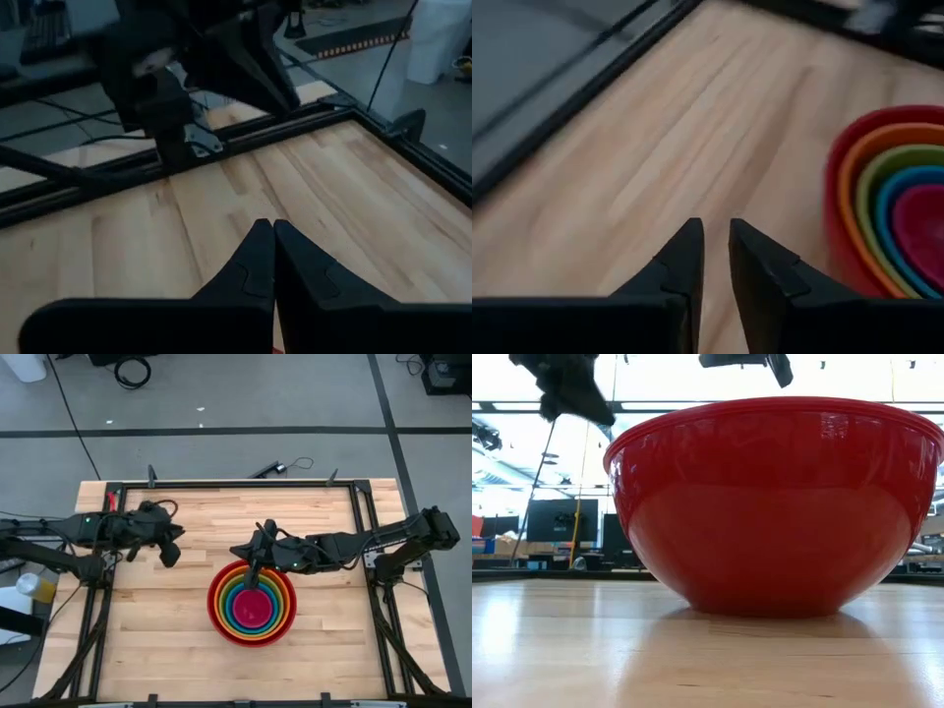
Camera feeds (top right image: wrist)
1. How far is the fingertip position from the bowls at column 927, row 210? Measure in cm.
~32.0 cm
